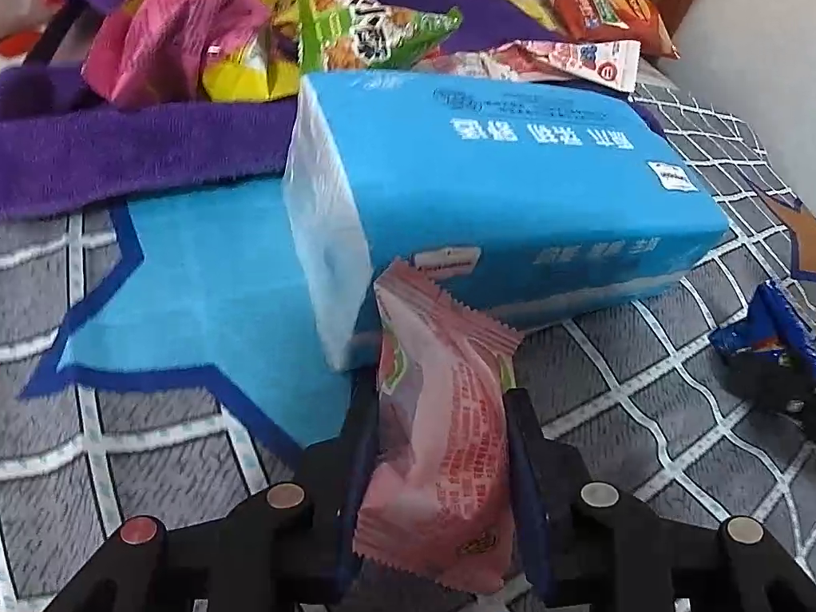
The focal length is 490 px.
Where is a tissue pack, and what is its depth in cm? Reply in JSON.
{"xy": [538, 200], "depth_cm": 13.7}
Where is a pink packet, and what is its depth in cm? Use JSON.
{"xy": [437, 518], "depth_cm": 9.1}
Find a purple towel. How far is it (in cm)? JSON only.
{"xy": [41, 146], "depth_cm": 12.4}
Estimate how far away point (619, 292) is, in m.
0.187
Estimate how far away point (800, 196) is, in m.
0.484
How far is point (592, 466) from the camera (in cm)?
15.0
